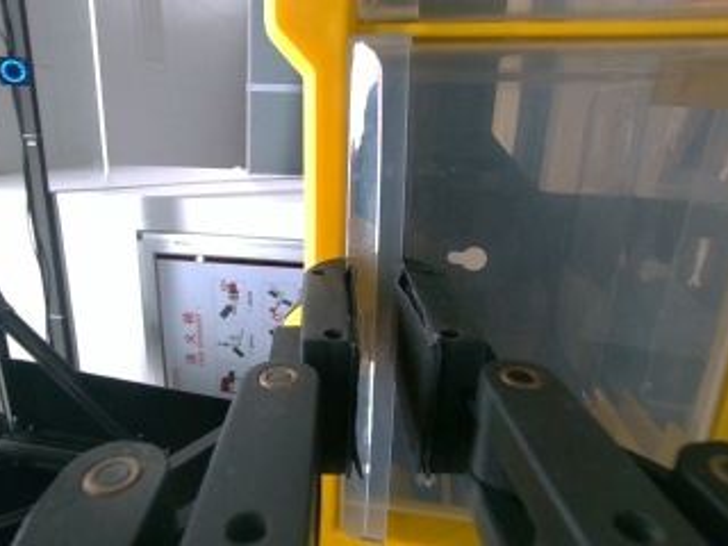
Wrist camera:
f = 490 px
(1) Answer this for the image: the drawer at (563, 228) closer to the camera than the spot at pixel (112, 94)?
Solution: Yep
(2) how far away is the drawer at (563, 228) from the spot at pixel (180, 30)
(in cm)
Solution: About 233.8 cm apart.
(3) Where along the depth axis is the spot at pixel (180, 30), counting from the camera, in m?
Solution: Looks like 2.029 m.
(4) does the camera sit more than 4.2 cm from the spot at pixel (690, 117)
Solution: Yep
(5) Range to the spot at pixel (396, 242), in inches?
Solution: Somewhere near 3.3 in.
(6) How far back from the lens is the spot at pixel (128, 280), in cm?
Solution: Approximately 137.1 cm.
